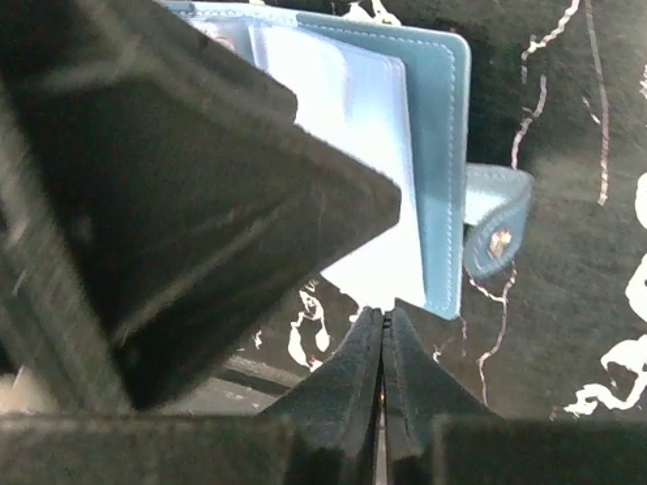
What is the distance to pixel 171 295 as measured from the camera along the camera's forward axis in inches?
4.35

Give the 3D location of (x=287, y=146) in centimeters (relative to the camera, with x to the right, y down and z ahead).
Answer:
(-0.6, -1.8, 10.9)

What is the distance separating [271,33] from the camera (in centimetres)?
18.6

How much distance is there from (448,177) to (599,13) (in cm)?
6.1

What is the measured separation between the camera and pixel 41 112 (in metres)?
0.084

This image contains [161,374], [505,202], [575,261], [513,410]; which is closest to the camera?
[161,374]

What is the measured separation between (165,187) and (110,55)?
0.076ft

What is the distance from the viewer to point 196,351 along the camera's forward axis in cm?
11.4

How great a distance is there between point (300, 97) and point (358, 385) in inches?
4.79

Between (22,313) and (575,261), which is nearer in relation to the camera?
(22,313)

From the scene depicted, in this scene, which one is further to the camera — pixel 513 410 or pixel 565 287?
pixel 513 410

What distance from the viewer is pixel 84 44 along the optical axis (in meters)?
0.083

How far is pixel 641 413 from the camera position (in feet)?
0.744

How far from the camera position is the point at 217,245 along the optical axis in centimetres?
11.2

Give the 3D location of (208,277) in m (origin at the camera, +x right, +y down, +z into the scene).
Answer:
(-0.022, 0.007, 0.114)

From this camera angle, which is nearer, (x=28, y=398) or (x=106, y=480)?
(x=106, y=480)

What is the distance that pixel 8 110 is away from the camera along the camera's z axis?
81mm

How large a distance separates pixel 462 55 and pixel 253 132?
72mm

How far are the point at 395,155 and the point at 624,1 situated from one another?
2.94 inches

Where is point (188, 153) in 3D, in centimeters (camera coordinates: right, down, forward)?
(-2.3, -1.5, 9.9)

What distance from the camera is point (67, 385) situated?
0.318 ft

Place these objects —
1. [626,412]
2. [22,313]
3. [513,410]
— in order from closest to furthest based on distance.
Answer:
[22,313] < [626,412] < [513,410]
